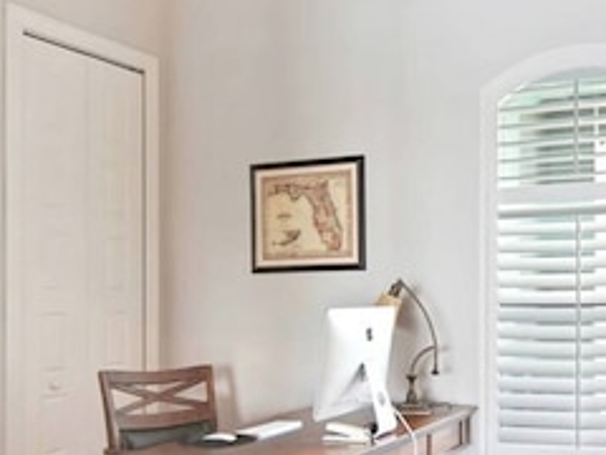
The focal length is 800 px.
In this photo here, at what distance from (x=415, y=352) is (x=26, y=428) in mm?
1717

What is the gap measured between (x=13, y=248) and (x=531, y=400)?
232 centimetres

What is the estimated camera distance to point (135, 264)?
433 centimetres

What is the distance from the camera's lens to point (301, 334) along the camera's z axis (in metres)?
4.00

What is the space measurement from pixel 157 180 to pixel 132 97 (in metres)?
0.43

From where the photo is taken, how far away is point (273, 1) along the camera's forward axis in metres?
4.19

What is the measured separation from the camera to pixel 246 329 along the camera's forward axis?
417cm

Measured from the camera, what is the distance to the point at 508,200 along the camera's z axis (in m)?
3.43

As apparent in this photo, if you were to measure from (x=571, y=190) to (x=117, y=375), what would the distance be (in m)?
2.05

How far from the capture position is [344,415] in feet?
10.7

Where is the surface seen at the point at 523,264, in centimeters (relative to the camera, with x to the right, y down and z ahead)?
(96, 16, 337)

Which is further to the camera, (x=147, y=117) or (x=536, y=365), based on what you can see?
(x=147, y=117)

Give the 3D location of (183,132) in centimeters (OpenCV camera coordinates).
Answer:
(-59, -49, 445)

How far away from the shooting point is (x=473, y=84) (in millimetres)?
3562

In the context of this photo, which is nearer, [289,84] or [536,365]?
[536,365]

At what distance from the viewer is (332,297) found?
154 inches

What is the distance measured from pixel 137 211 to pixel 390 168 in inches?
54.5

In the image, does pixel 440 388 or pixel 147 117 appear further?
pixel 147 117

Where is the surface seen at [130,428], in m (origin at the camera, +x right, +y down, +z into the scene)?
(-0.68, 0.83, 3.47)

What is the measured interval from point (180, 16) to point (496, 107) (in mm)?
1864

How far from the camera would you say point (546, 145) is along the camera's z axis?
11.0 ft
